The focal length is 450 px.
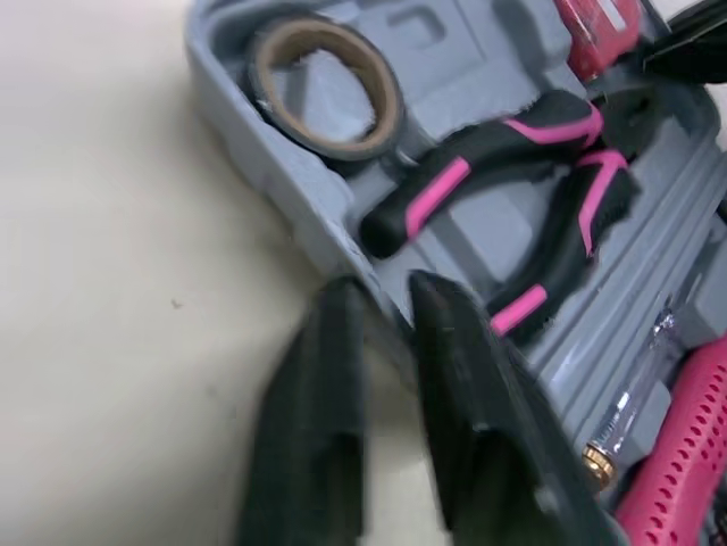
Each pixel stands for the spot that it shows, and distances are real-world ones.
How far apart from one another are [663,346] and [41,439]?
0.569 ft

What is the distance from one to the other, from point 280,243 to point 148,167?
0.117 feet

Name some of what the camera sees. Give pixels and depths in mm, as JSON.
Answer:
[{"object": "pliers", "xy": [561, 241], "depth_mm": 134}]

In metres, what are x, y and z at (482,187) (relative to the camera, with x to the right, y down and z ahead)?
(0.035, -0.025, 0.133)

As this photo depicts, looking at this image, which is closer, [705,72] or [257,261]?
[257,261]

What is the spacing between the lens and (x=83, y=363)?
9.0cm

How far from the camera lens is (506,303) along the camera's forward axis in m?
0.117

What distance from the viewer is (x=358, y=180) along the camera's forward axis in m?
0.116

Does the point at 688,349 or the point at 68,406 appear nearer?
the point at 68,406

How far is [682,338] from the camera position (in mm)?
154

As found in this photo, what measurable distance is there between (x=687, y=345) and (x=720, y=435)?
3.2cm

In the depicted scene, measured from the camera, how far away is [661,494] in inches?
4.76

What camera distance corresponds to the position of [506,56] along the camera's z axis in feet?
0.515

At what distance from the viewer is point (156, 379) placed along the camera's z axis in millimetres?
94

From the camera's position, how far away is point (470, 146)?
0.403 ft

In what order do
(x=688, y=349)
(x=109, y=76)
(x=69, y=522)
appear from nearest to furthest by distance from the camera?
1. (x=69, y=522)
2. (x=109, y=76)
3. (x=688, y=349)

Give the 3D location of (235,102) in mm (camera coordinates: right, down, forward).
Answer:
(-28, -37, 96)

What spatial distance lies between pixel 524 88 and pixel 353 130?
0.078m
